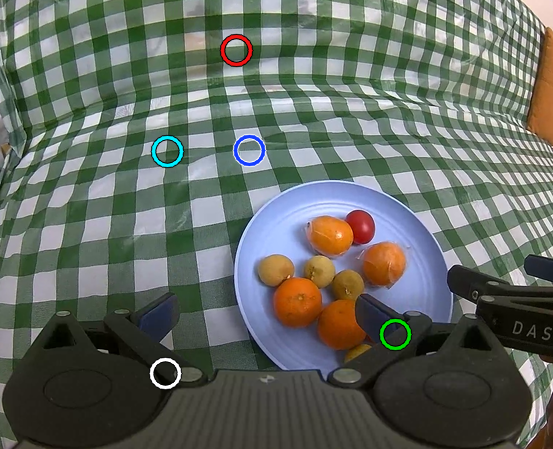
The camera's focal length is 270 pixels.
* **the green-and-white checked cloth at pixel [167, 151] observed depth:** 12 inches
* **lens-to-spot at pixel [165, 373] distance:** 2 inches
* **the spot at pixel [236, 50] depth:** 14 inches
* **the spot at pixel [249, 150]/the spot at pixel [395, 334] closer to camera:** the spot at pixel [395, 334]
